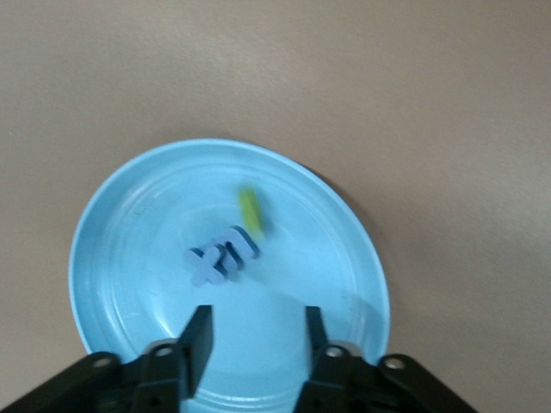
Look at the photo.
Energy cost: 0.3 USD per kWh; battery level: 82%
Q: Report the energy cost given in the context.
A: 0.3 USD per kWh
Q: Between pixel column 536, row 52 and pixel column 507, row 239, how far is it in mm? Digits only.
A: 98
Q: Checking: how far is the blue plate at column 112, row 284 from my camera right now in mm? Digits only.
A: 223
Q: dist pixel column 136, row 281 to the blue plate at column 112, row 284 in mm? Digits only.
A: 16
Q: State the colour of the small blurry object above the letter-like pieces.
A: It is yellow-green.
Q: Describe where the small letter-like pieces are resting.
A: The small letter-like pieces are on the plate.
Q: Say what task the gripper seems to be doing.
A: Picking or placing small objects
